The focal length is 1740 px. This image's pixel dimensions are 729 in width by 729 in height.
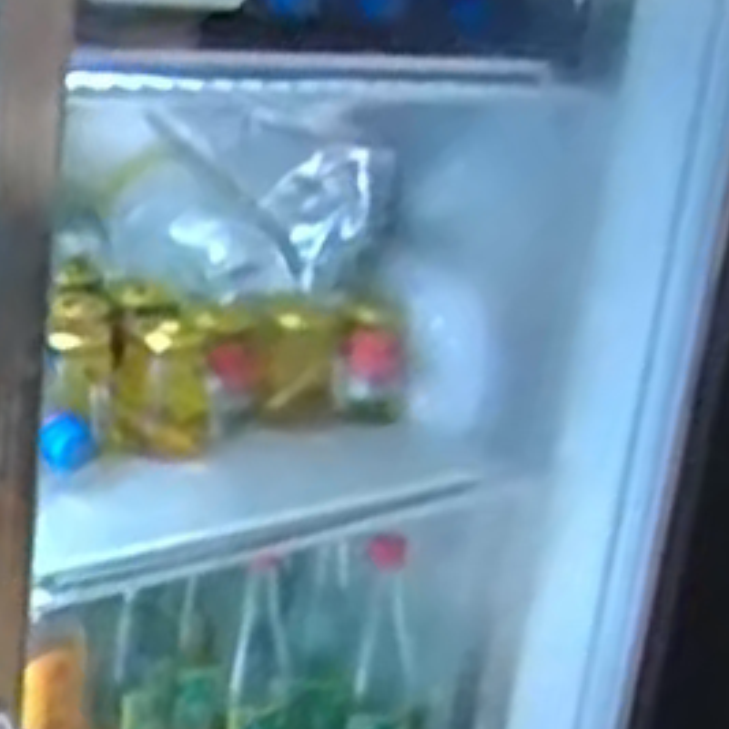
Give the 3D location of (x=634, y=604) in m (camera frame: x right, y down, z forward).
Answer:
(0.182, 0.162, 1.162)

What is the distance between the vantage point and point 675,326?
41.80 inches

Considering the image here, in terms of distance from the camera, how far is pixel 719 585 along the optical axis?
1.39 m

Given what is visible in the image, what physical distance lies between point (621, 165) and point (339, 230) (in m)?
0.21

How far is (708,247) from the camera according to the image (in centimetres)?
103.6

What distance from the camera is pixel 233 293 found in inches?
45.93

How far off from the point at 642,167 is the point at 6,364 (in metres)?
0.47

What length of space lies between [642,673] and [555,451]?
0.18 m

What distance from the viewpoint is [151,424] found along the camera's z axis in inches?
43.09

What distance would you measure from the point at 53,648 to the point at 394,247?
373mm

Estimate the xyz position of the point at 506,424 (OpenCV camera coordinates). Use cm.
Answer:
(9.5, 4.0, 116.7)

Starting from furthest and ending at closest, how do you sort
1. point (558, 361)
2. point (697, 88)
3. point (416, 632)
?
point (416, 632) → point (558, 361) → point (697, 88)

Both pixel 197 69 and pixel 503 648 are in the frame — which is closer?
pixel 197 69

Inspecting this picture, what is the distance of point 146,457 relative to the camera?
1.09 metres

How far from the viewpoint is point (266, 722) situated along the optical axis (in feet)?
4.11

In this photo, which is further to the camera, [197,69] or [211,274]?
[211,274]

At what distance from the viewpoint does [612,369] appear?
109.9 centimetres

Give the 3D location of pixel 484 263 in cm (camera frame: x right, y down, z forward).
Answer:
(8.0, -6.7, 116.5)

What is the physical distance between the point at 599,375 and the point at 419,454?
15.1 centimetres

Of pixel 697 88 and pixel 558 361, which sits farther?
pixel 558 361

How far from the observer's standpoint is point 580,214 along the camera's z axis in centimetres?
109.5

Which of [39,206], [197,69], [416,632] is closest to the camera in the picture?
[39,206]

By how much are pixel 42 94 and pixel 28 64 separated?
0.01 m
